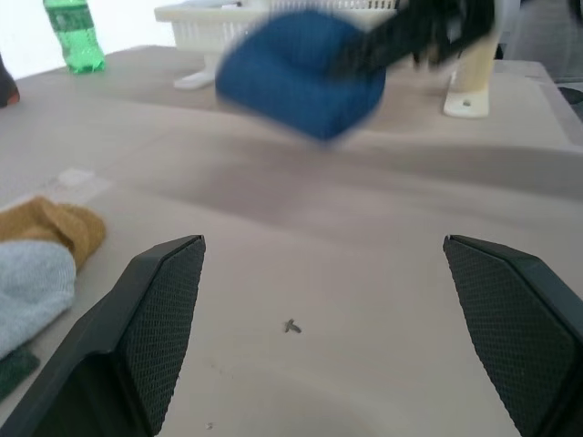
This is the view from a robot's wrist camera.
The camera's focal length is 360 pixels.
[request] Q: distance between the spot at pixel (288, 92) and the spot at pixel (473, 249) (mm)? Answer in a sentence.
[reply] The straight-line distance between the spot at pixel (288, 92) and the spot at pixel (473, 249) is 162 mm.
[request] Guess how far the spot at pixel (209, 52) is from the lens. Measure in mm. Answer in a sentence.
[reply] The distance from the camera to the spot at pixel (209, 52) is 405 mm.
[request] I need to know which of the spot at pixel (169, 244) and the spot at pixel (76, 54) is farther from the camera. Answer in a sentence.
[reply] Of the pair the spot at pixel (169, 244) and the spot at pixel (76, 54), the one farther out is the spot at pixel (76, 54).
